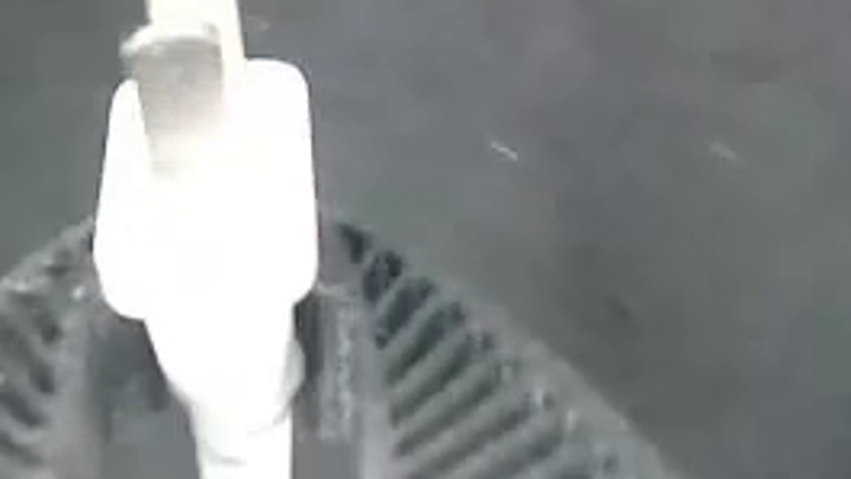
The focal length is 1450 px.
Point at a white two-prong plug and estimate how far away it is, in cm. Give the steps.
Pixel: (203, 229)
Opposite edges: (97, 219), (317, 244)
Apparent size = sqrt((317 - 97)**2 + (244 - 219)**2) = 221 px
Physical size ~ 1.8 cm
Depth = focal length * physical size / apparent size = 1450 * 1.8 / 221 = 11.8 cm
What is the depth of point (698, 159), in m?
0.195
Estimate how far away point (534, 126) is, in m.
0.194
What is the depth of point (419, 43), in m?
0.194
